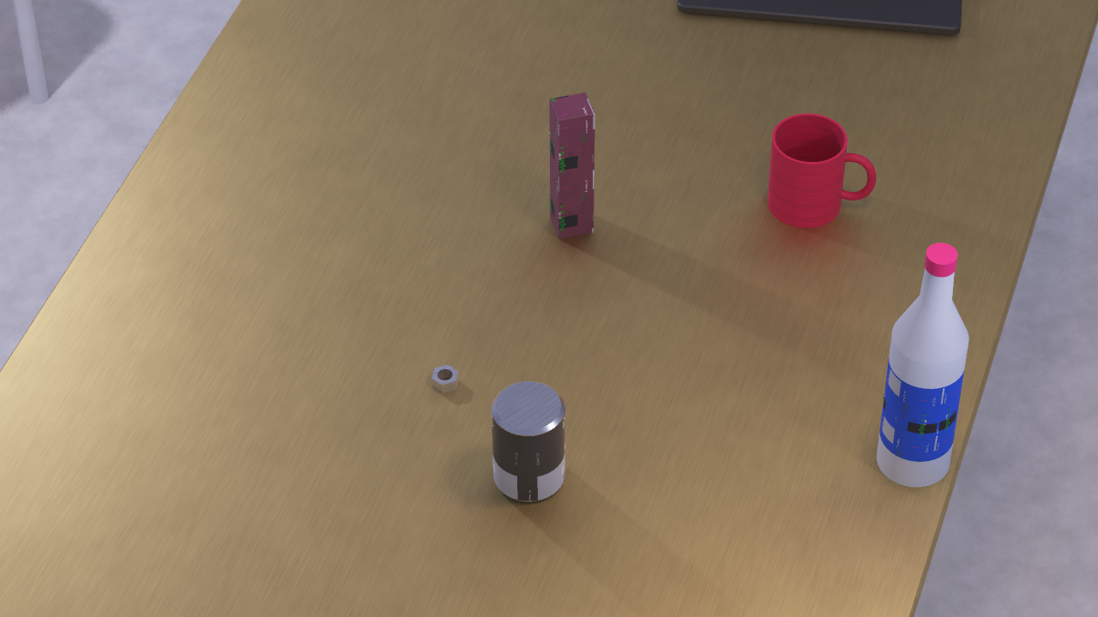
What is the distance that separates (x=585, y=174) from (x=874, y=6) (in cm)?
53.1

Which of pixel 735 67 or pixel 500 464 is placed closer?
pixel 500 464

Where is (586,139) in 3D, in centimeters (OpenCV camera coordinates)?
(4.1, -18.4, 300.2)

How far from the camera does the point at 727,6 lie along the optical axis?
3366 millimetres

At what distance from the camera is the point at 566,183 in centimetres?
304.2

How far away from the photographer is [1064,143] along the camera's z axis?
13.997 ft

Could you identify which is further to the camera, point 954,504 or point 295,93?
point 954,504

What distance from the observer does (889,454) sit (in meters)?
2.830

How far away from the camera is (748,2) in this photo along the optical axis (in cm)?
337.1

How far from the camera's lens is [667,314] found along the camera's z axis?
9.903 feet

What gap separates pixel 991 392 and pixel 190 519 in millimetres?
1475

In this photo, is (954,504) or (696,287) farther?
(954,504)

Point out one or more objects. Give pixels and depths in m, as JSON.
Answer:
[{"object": "nut", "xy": [444, 374], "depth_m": 2.949}, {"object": "box", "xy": [571, 164], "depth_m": 3.024}]

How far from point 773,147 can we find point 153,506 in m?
0.795

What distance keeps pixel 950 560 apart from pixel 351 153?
41.17 inches

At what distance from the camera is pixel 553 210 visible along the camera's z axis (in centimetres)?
309.6

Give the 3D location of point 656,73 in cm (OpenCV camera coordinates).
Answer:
(12.9, -28.1, 329.8)

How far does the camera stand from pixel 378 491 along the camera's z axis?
2842mm
